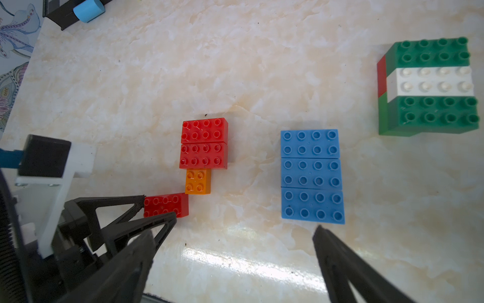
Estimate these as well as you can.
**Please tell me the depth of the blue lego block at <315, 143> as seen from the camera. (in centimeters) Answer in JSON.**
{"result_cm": 20.0}

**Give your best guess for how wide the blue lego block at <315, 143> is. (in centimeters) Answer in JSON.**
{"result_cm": 3.2}

